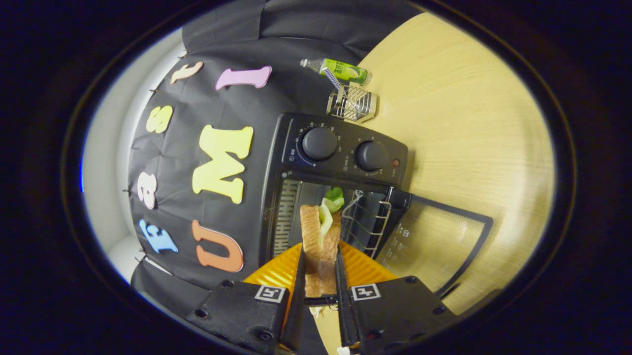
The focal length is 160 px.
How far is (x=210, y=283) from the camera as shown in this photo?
599 millimetres

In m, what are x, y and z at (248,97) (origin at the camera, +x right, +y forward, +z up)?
(-0.311, 0.553, 0.430)

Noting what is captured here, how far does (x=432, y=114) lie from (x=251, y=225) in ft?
2.241

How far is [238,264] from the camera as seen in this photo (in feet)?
1.970

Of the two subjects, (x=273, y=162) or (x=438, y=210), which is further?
(x=438, y=210)

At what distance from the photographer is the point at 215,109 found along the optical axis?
56.7cm

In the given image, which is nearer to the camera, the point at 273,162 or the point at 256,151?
the point at 273,162

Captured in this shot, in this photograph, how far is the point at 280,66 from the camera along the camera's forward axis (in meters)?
0.544

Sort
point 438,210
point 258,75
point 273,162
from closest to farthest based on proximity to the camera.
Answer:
point 273,162 < point 438,210 < point 258,75

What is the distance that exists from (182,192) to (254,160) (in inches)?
18.12

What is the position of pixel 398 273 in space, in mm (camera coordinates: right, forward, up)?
(123, 194, -161)

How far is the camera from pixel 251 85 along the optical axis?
1.778 feet

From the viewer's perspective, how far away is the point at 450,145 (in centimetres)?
15.7

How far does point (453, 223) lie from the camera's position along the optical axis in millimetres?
138

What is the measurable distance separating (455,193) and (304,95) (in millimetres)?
650

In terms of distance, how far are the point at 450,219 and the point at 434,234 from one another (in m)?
0.032

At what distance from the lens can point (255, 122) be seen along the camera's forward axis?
0.569 m
